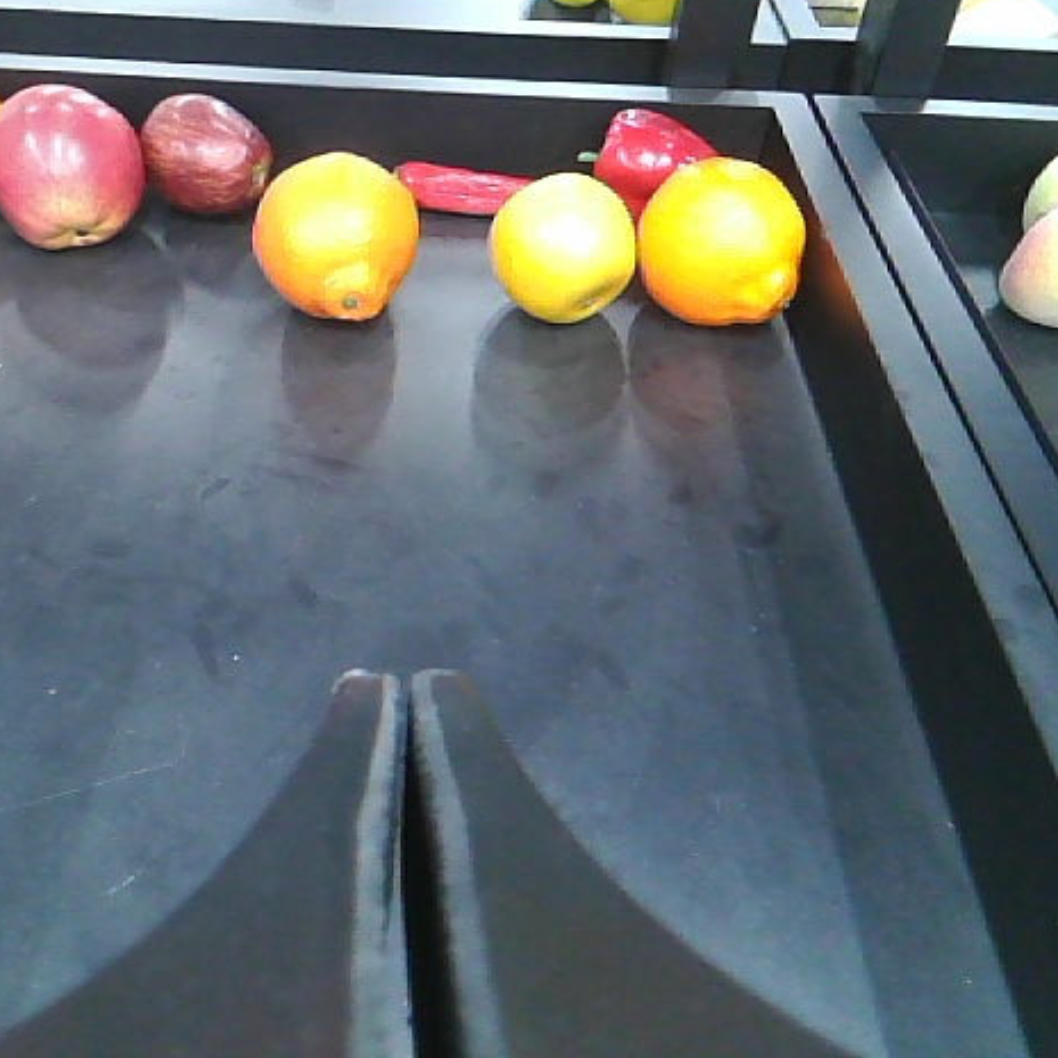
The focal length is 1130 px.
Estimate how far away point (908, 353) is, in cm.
54.0
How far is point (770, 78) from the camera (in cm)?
83.9
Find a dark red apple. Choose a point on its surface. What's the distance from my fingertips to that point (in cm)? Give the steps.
Where the fingertips would meet: at (417, 757), depth: about 12.0 cm
Dark red apple: at (208, 158), depth: about 70.8 cm
Ahead = object depth - fingertip depth = 70.8 - 12.0 = 58.8 cm
Right of the fingertips: about -13.1 cm
Down from the fingertips: about -23.0 cm
Distance = sqrt(ahead^2 + right^2 + down^2) = sqrt(58.8^2 + (-13.1)^2 + (-23.0)^2) = 64.5 cm
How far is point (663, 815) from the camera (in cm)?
42.2
